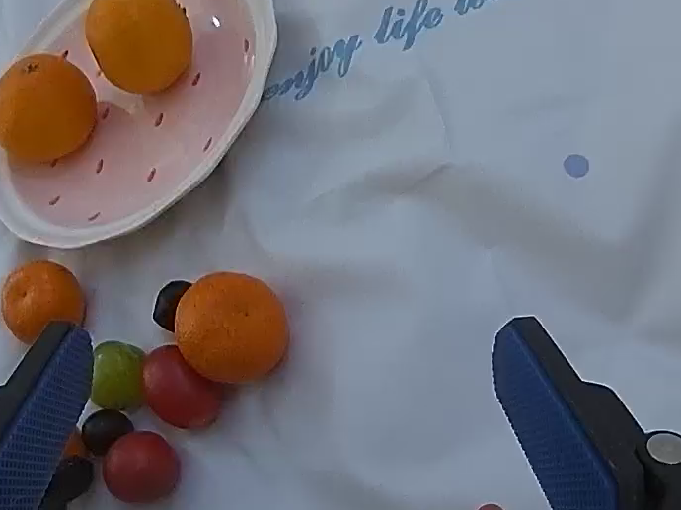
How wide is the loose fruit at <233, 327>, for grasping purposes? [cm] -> roughly 4.5 cm
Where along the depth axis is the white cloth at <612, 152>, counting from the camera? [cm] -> roughly 21.4 cm
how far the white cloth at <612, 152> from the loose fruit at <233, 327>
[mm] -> roughly 162 mm
